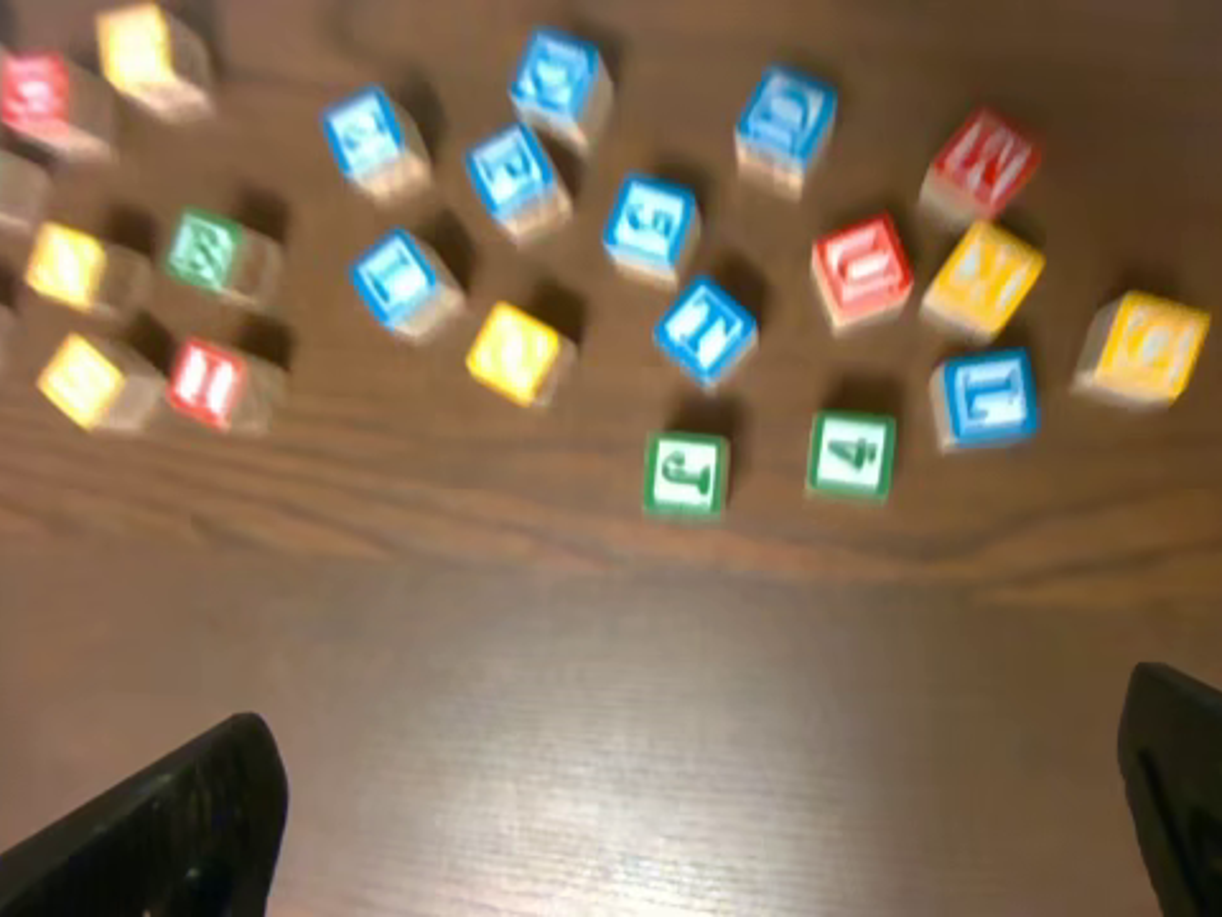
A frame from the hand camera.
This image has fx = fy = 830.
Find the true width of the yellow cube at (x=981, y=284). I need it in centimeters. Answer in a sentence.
To grasp the yellow cube at (x=981, y=284), the gripper must open about 3.0 centimeters.
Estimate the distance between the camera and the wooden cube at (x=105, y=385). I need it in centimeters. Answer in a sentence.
The wooden cube at (x=105, y=385) sits 35.7 centimeters from the camera.
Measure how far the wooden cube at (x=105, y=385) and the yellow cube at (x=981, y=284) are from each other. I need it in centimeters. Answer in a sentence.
The vector from the wooden cube at (x=105, y=385) to the yellow cube at (x=981, y=284) has a length of 36.7 centimeters.
